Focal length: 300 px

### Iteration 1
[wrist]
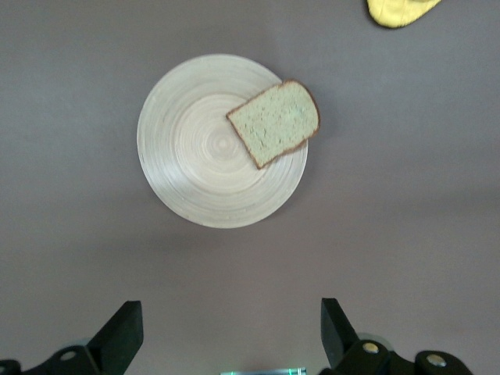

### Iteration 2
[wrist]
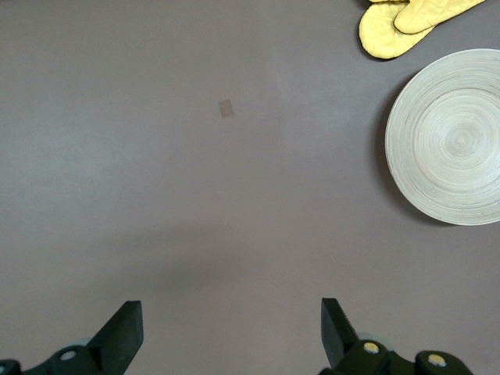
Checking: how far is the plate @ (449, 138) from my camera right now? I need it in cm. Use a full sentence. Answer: The photo places the plate @ (449, 138) at a depth of 53.9 centimetres.
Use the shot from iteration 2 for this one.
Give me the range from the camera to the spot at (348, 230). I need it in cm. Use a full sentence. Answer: The photo places the spot at (348, 230) at a depth of 57.4 centimetres.
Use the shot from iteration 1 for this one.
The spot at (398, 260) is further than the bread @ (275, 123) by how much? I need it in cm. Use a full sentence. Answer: Depth-wise, the spot at (398, 260) exceeds the bread @ (275, 123) by 8.9 centimetres.
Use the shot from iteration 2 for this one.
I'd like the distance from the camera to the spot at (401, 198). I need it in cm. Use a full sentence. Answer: Judging by eye, the spot at (401, 198) is 56.6 centimetres from the camera.
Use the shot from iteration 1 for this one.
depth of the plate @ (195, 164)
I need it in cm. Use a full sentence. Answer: Judging by eye, the plate @ (195, 164) is 56.8 centimetres from the camera.
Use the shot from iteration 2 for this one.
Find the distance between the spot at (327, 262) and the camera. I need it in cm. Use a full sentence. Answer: Relative to the camera, the spot at (327, 262) sits at a depth of 58.2 centimetres.
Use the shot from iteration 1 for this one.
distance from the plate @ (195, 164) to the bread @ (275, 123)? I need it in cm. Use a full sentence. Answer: From the plate @ (195, 164) to the bread @ (275, 123) it is 16.9 centimetres.
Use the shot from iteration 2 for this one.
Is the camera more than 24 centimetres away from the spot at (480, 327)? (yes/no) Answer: Yes.
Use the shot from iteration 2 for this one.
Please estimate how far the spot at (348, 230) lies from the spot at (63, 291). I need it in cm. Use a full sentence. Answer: Measured point to point, the spot at (348, 230) and the spot at (63, 291) are 58.2 centimetres apart.
